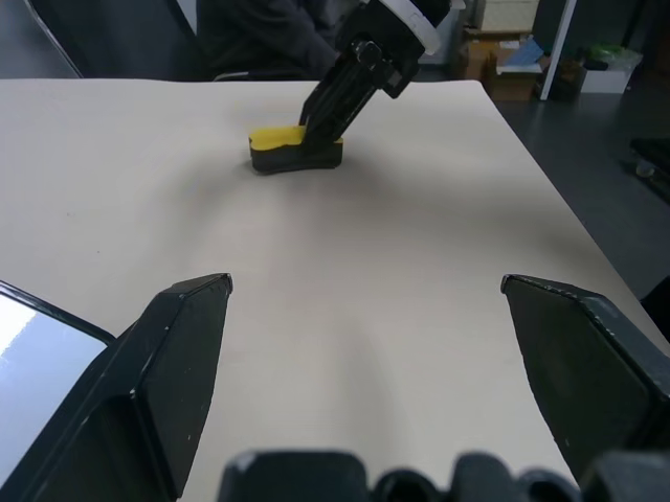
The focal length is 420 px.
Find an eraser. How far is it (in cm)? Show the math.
Position in the image: (275, 149)
Opposite edges: (294, 125), (298, 170)
Apparent size = sqrt((298 - 294)^2 + (170 - 125)^2) = 45 px
Physical size ≈ 3.3 cm
Distance = focal length * physical size / apparent size = 420 * 3.3 / 45 = 30.8 cm
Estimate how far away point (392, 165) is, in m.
0.328
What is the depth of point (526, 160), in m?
0.342
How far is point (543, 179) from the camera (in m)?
0.316
